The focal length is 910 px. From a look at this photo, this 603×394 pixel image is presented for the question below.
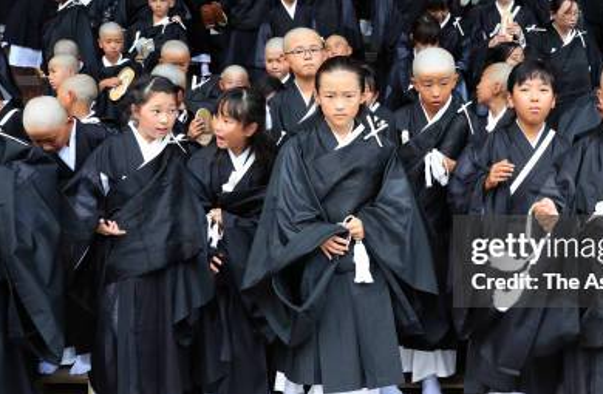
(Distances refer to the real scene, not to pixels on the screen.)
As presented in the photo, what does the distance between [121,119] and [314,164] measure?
215 centimetres

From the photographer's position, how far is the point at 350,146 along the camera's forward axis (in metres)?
4.41

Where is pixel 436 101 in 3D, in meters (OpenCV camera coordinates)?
(0.74, -0.52, 4.93)

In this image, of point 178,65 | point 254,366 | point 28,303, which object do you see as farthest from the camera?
point 178,65

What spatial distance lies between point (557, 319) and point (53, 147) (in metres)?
2.73

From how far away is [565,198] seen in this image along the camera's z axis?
4.06m

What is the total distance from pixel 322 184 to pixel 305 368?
0.88m

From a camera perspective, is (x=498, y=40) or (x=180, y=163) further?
(x=498, y=40)

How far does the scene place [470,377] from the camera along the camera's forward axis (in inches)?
178

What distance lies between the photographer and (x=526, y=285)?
13.5ft

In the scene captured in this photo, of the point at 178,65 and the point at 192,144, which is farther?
the point at 178,65

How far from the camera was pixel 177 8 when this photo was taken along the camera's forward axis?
913 centimetres

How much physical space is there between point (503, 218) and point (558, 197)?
1.28 feet

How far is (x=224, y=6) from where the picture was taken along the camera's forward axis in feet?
31.7

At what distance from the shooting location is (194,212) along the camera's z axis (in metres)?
4.57

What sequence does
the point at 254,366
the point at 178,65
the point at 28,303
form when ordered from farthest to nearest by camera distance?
the point at 178,65, the point at 254,366, the point at 28,303

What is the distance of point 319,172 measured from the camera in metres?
4.39

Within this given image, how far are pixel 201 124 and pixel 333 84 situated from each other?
1.51 m

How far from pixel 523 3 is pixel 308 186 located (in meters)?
5.65

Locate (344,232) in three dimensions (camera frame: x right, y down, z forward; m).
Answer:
(0.20, 0.17, 4.28)

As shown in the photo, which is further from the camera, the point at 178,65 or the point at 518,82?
the point at 178,65

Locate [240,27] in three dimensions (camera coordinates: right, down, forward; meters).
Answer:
(-0.63, -1.75, 9.37)

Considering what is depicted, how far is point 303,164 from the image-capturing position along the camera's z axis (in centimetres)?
441
